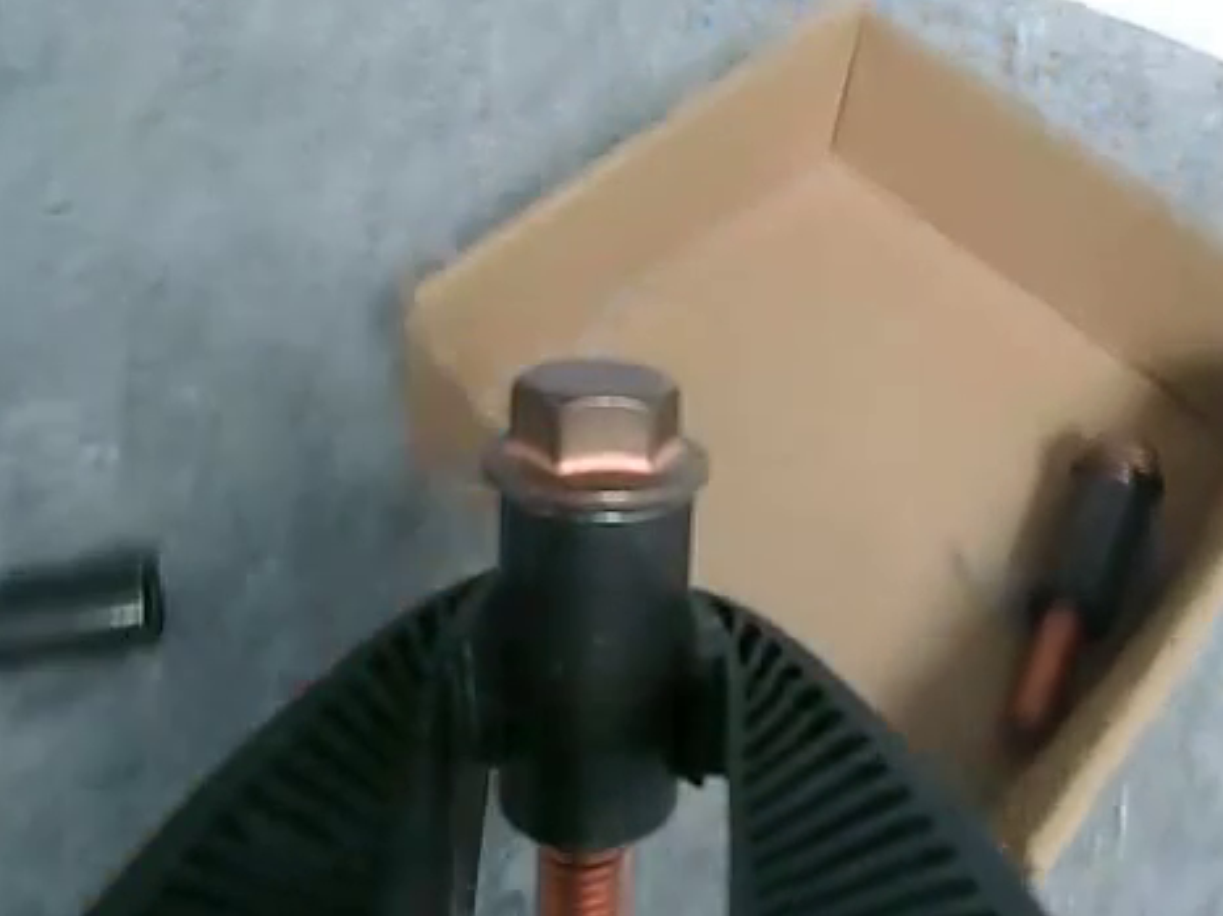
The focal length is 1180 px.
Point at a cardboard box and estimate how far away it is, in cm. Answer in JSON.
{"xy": [901, 295], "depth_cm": 32.6}
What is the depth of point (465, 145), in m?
0.340
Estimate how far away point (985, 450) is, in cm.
29.9
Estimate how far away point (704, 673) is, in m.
0.116
